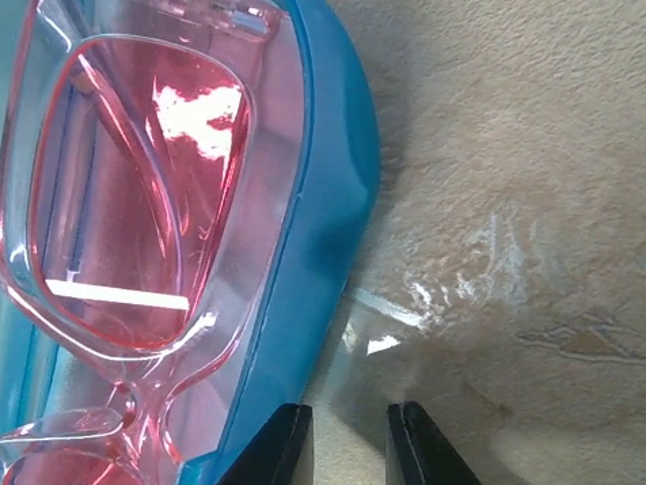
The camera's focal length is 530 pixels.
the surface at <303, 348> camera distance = 10.1 cm
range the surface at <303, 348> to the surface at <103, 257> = 5.2 cm
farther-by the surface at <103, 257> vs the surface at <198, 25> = 2.2 cm
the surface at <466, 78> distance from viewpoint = 8.3 cm
